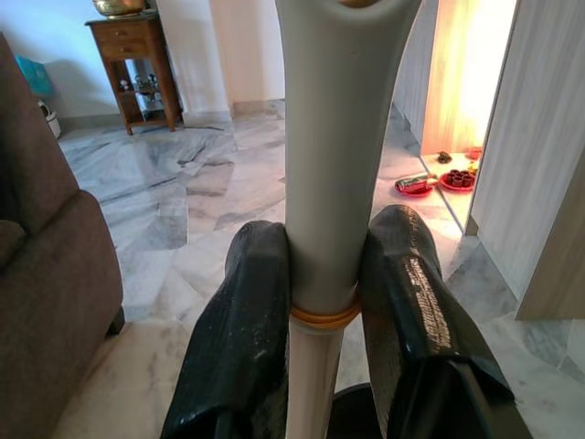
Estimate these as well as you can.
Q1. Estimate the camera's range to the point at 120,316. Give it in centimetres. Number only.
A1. 104.8

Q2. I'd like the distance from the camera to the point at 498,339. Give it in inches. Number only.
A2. 36.9

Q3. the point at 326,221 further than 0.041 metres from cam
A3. Yes.

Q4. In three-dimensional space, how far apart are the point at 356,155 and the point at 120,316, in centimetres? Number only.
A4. 113.5

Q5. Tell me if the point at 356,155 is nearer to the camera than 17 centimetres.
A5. Yes.

